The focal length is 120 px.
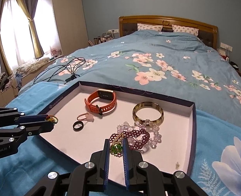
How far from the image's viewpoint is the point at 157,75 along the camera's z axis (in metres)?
0.499

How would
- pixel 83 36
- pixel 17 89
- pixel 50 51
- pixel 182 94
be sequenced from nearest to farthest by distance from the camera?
pixel 182 94 → pixel 17 89 → pixel 50 51 → pixel 83 36

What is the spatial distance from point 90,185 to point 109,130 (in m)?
0.150

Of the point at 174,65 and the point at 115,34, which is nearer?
the point at 174,65

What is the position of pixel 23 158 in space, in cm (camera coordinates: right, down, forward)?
(-19.2, 11.2, 15.6)

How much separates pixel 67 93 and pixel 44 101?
8.8 cm

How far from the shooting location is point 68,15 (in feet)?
6.408

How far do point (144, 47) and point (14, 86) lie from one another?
1.971m

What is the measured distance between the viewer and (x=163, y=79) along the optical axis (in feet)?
1.546

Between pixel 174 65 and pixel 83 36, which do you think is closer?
pixel 174 65

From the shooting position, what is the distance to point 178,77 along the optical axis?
524mm

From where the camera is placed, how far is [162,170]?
138 millimetres

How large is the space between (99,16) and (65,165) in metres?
2.841

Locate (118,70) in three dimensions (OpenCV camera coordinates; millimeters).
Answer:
(-10, -124, 534)

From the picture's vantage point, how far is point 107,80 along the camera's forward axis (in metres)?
0.499

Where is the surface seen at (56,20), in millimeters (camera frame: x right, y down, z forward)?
(-1219, -1600, 1785)

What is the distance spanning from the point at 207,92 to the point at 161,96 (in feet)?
1.151

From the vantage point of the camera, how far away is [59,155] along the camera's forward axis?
6.59 inches

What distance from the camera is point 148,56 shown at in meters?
0.713

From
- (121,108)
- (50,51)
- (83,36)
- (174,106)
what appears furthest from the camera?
(83,36)

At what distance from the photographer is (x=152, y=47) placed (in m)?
0.947

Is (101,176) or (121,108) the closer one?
(101,176)

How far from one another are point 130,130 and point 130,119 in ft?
0.115
